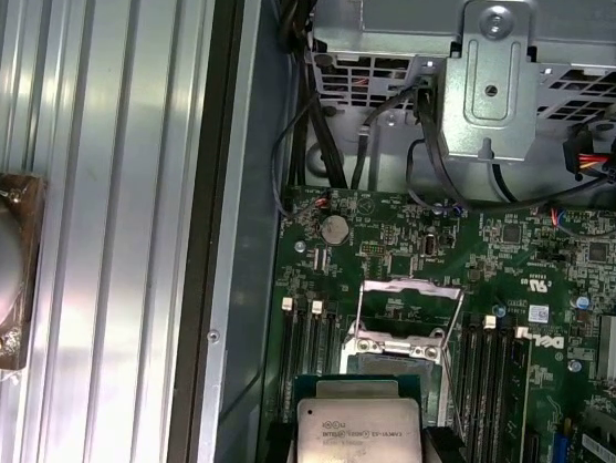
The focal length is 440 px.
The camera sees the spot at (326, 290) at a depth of 30 cm.
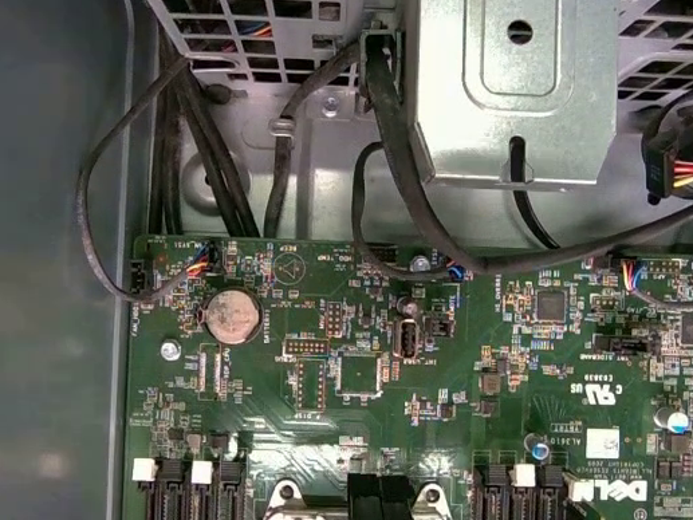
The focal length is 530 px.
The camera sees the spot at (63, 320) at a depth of 16 cm.
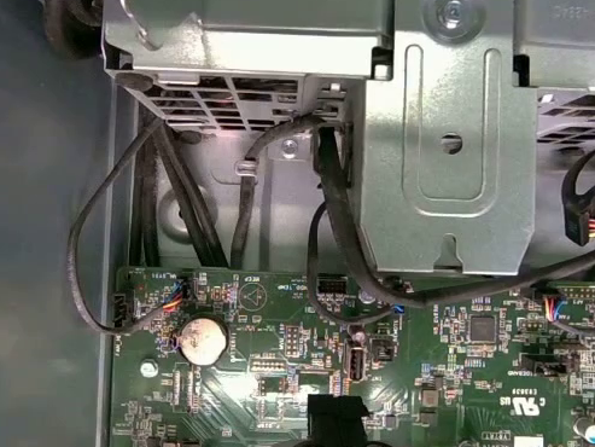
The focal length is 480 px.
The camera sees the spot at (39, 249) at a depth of 15 cm.
